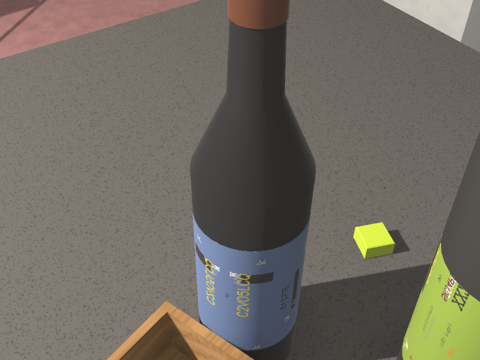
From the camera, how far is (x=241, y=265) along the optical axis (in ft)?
1.188

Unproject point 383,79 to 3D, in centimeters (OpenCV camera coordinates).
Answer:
(18.6, -13.1, 76.4)

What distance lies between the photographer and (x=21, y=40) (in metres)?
2.136

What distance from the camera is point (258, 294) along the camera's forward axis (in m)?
0.381

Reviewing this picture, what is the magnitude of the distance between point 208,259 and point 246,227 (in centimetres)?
5.0

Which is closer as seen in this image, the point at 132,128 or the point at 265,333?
the point at 265,333

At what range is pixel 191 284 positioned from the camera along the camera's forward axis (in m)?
0.519

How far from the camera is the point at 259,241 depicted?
34.7 cm

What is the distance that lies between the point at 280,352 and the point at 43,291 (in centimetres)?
21.5

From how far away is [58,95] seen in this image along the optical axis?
0.728 meters

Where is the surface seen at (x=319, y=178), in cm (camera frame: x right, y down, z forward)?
(8.4, -0.1, 62.2)

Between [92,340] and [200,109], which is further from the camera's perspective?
[200,109]

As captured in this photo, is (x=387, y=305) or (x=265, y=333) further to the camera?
(x=387, y=305)

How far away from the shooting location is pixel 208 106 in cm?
71.5

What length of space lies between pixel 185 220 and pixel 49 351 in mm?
174

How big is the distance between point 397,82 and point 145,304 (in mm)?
447

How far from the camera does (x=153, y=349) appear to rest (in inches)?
17.60
